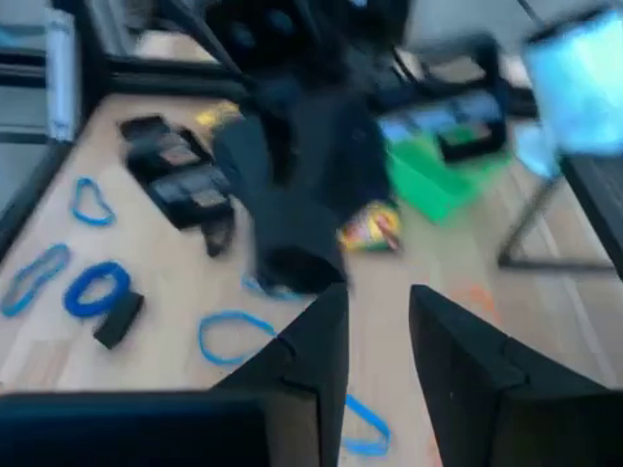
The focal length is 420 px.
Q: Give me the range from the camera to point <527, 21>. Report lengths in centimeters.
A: Roughly 269.0 cm.
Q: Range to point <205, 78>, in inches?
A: Roughly 24.2 in.
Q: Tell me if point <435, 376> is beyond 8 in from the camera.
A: No.
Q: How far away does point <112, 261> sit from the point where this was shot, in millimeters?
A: Roughly 422 mm.
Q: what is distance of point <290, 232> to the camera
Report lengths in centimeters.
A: Roughly 14.4 cm.
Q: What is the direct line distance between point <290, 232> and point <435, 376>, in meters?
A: Roughly 0.074 m.
